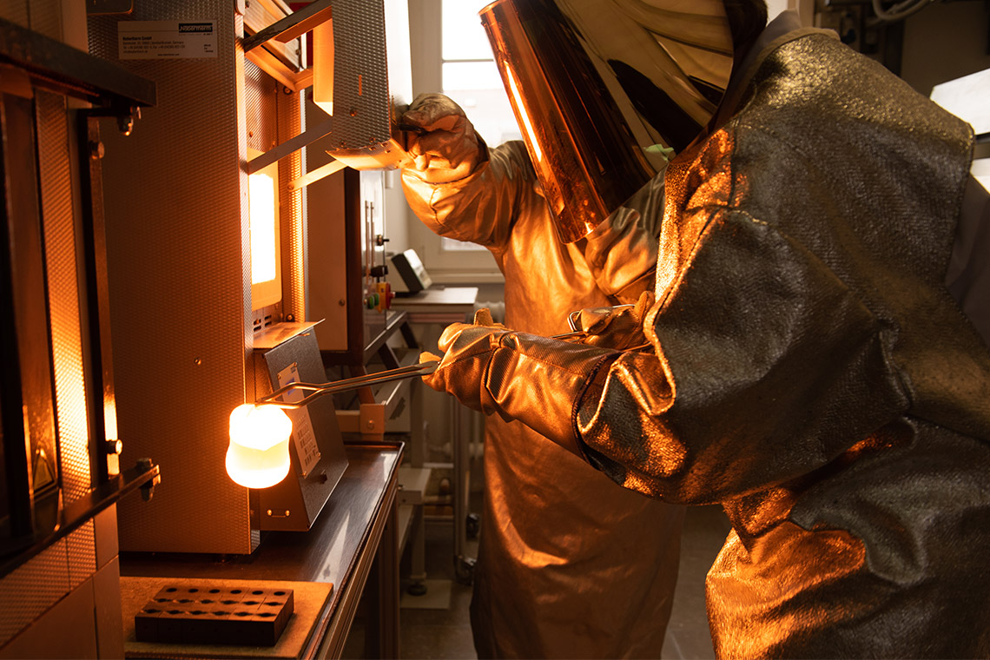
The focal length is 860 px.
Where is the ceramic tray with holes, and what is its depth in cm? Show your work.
Pixel: (214, 615)
Endpoints: (134, 618), (290, 612)
Apparent span = sqrt((290 - 134)^2 + (618 - 612)^2) = 156 px
Actual span ≈ 23.3 cm
Depth = focal length * actual span / apparent span = 860 * 23.3 / 156 = 128.4 cm
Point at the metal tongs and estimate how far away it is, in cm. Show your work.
Pixel: (345, 384)
Endpoints: (255, 404), (438, 364)
Apparent span = sqrt((438 - 255)^2 + (404 - 364)^2) = 187 px
Actual span ≈ 30.7 cm
Depth = focal length * actual span / apparent span = 860 * 30.7 / 187 = 141.2 cm
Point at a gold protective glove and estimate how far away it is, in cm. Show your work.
Pixel: (517, 375)
Endpoints: (424, 353), (580, 392)
Apparent span = sqrt((580 - 424)^2 + (392 - 353)^2) = 161 px
Actual span ≈ 24.4 cm
Depth = focal length * actual span / apparent span = 860 * 24.4 / 161 = 130.3 cm
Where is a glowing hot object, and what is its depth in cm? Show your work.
Pixel: (259, 445)
Endpoints: (255, 487), (261, 405)
Apparent span = sqrt((261 - 255)^2 + (487 - 405)^2) = 82 px
Actual span ≈ 12.7 cm
Depth = focal length * actual span / apparent span = 860 * 12.7 / 82 = 133.2 cm
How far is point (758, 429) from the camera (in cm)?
104.3
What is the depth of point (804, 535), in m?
1.157
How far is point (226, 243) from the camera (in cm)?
150.0
